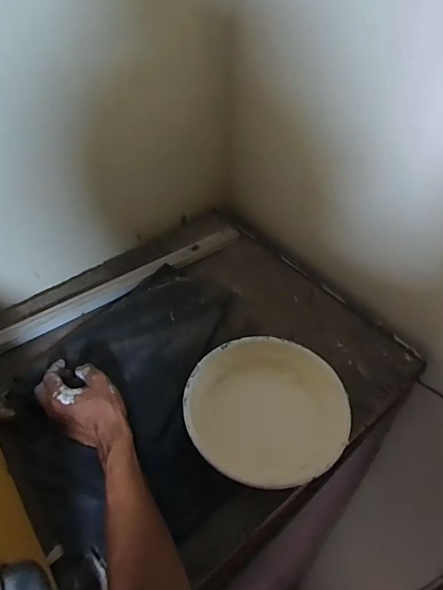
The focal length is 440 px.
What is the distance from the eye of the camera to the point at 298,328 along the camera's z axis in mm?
677

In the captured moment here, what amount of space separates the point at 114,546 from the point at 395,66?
619 mm

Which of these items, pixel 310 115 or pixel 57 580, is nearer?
pixel 57 580

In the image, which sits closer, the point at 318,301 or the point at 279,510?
the point at 279,510

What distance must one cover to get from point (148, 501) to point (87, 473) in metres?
0.111

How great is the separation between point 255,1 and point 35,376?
62.6 cm

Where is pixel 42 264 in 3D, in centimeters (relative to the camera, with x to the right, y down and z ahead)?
(-29.9, -5.1, 72.6)

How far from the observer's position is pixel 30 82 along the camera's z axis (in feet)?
1.981

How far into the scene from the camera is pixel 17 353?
2.074ft

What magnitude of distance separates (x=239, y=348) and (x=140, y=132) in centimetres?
41.3

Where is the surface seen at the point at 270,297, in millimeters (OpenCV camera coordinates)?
(83, 4, 731)

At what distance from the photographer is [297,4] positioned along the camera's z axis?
0.596m

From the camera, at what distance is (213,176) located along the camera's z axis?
0.853m

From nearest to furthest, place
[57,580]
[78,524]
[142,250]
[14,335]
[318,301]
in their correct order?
[57,580] → [78,524] → [14,335] → [318,301] → [142,250]

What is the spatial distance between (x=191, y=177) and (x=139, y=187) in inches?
4.13

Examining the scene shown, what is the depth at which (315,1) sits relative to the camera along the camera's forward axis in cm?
57.0

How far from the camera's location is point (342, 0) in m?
0.540

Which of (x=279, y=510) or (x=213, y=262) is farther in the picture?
(x=213, y=262)

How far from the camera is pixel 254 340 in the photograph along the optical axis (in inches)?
23.27

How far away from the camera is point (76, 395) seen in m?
0.529

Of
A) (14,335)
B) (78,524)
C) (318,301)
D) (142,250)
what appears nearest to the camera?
(78,524)

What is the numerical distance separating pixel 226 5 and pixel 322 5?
6.79 inches

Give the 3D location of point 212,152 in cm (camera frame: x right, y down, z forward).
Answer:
(-1.7, -26.9, 82.1)
